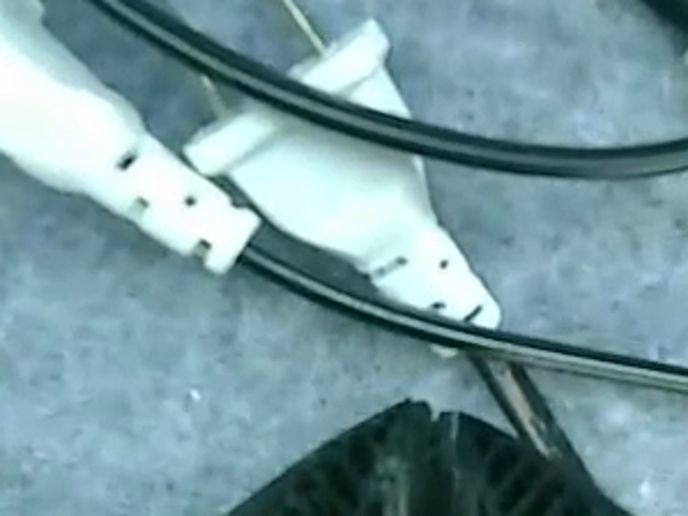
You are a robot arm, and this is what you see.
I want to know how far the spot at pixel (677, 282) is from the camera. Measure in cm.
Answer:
Close to 12.7 cm.
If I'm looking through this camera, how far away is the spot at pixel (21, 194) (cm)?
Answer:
The spot at pixel (21, 194) sits about 13.7 cm away.
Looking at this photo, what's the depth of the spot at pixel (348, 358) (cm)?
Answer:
About 13.9 cm from the camera.
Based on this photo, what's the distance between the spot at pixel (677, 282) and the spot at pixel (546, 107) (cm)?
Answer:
Looks like 2.9 cm.
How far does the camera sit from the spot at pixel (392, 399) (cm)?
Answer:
I'd estimate 14.0 cm.
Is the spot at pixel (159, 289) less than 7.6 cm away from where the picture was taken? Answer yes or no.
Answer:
No.
